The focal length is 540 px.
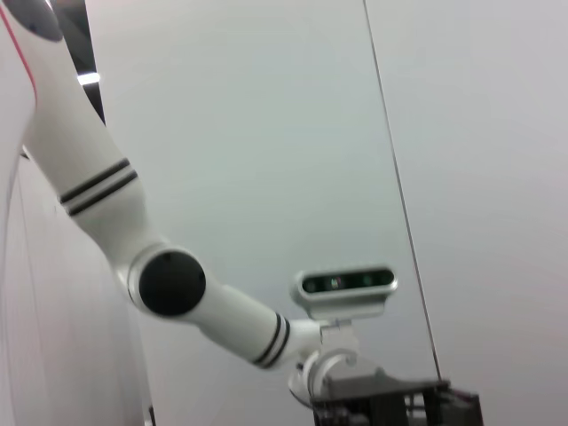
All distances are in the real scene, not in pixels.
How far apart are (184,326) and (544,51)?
0.597m

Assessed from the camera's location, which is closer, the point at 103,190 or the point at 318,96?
the point at 103,190

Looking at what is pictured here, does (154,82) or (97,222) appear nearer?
(97,222)

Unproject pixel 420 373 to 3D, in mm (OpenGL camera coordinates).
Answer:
(170, -207, -706)

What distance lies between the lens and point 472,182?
0.709m

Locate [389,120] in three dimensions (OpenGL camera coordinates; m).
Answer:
(0.131, 0.125, -0.714)

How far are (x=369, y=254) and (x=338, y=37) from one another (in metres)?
0.291

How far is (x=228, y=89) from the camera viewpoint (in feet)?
2.379

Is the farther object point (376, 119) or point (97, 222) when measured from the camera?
point (376, 119)

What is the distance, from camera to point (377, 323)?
2.334 ft

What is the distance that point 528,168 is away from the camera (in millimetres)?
707

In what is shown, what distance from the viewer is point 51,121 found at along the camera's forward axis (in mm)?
425

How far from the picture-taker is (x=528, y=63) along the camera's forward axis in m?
0.711

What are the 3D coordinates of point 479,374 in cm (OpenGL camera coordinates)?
(24.6, -20.7, -70.3)

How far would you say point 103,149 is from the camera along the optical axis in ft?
1.478

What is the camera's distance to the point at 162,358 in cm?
71.4

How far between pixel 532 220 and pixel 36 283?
76.3 centimetres

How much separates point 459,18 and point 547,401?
0.511 meters

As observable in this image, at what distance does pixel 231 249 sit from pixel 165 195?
115 millimetres

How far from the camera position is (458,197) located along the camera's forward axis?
2.326 feet

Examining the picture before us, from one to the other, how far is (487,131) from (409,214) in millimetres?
148
